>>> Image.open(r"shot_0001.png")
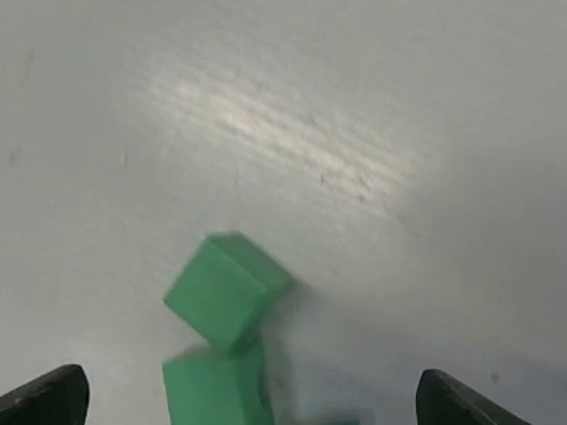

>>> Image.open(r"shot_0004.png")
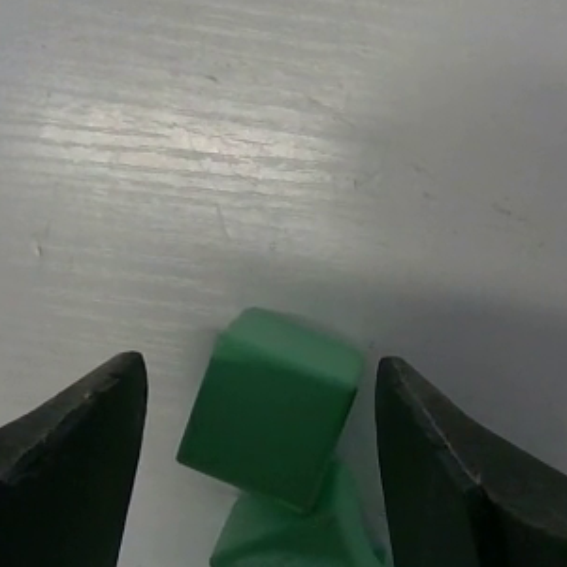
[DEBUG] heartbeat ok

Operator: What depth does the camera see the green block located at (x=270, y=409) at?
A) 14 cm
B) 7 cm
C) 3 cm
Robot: A
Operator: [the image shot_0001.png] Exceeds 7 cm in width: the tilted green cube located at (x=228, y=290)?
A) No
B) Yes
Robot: A
